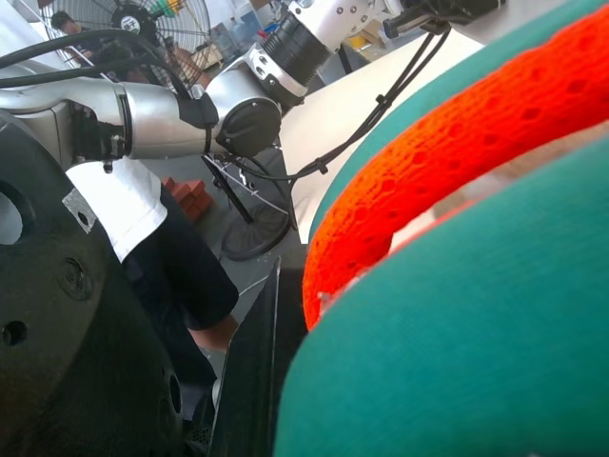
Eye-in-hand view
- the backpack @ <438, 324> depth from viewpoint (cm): 5
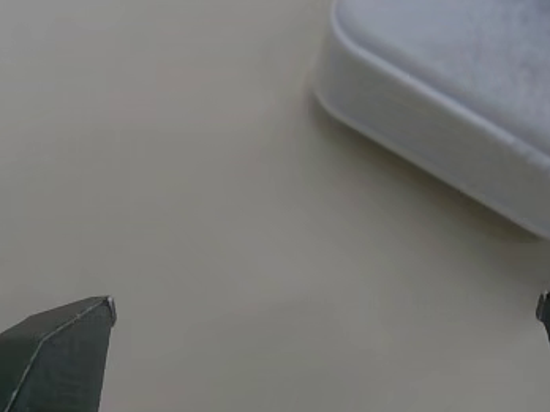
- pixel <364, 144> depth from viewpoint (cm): 17
